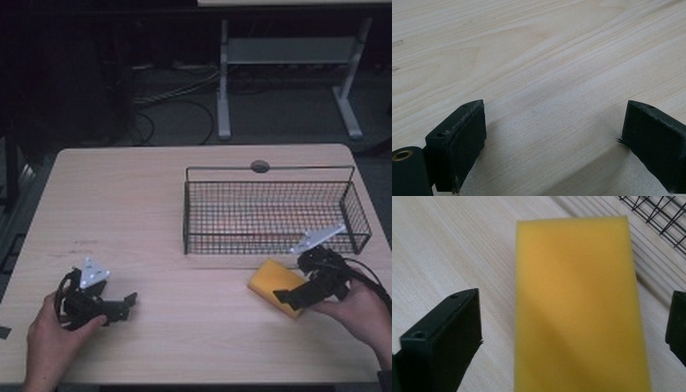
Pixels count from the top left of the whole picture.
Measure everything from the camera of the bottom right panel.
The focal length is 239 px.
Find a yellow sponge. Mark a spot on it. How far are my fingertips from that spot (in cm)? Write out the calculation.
Where the fingertips would meet: pixel (568, 297), depth ≈ 11.2 cm
Yellow sponge: pixel (582, 317), depth ≈ 12.7 cm
Ahead = object depth - fingertip depth = 12.7 - 11.2 = 1.5 cm
Right of the fingertips ≈ 0.9 cm
Down from the fingertips ≈ 1.1 cm
Distance = sqrt(ahead^2 + right^2 + down^2) = sqrt(1.5^2 + 0.9^2 + 1.1^2) = 2.1 cm
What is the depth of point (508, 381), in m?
0.149
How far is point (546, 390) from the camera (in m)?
0.118
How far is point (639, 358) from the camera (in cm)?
11.9
